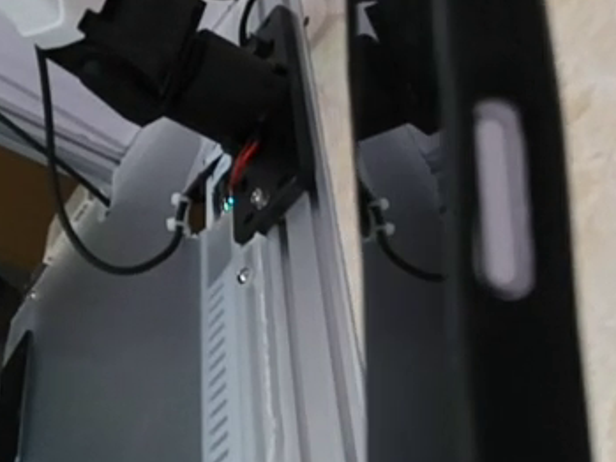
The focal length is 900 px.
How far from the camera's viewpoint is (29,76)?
81.1cm

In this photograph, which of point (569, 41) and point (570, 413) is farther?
point (569, 41)

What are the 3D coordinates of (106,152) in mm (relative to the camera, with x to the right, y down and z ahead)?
(-196, -76, 865)

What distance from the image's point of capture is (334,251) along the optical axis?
0.453 metres

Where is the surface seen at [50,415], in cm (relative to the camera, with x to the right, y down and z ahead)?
(-22.0, 15.8, 75.0)

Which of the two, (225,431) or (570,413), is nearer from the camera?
(570,413)

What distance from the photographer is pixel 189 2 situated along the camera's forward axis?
20.71 inches

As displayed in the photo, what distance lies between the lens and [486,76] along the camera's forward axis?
7.8 centimetres

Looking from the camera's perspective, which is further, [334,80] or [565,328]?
[334,80]

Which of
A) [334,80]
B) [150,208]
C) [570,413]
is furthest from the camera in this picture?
[150,208]

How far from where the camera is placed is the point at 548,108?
78 millimetres

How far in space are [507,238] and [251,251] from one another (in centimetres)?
46.2

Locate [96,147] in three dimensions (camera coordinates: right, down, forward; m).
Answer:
(-0.206, -0.081, 0.860)

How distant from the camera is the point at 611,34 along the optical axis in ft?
1.107

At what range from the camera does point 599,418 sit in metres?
0.273

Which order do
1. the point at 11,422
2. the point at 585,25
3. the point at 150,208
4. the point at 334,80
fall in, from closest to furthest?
the point at 585,25 → the point at 334,80 → the point at 150,208 → the point at 11,422

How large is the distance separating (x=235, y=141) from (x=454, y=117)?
0.502 meters

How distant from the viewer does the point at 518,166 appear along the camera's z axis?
2.94 inches

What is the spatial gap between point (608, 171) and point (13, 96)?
646mm

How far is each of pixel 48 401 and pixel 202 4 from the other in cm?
40.1

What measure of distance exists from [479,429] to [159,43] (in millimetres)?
471

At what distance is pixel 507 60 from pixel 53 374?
0.764m

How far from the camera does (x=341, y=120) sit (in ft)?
1.656
